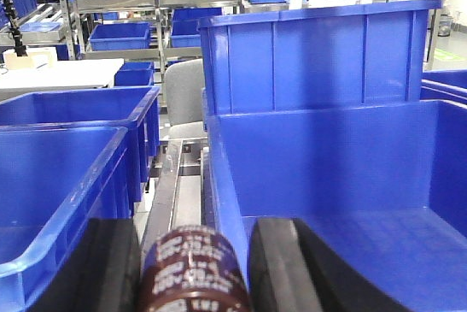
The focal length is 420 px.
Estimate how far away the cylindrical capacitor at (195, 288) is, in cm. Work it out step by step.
Real size ≈ 2.5 cm
Opposite edges: (141, 288), (246, 288)
Size in the image = 246 − 141 = 105 px
Distance = focal length × real size ÷ size in the image = 420 × 2.5 ÷ 105 = 10.0 cm
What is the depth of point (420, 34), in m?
0.597
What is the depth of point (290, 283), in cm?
8.9
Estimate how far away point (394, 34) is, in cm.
59.7
